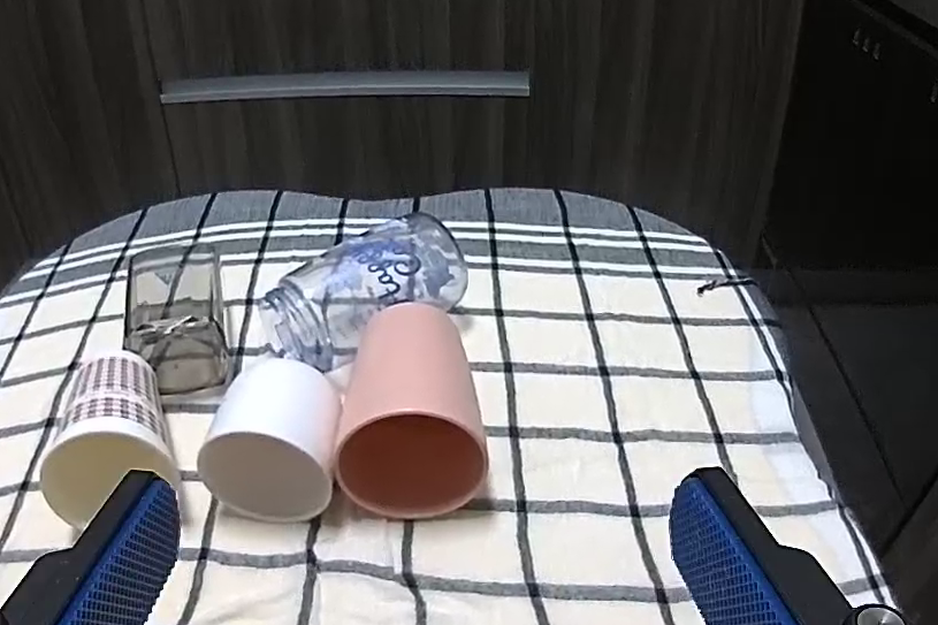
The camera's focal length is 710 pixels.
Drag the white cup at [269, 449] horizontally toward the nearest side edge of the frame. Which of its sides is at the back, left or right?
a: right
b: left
a
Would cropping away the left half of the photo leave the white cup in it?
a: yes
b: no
b
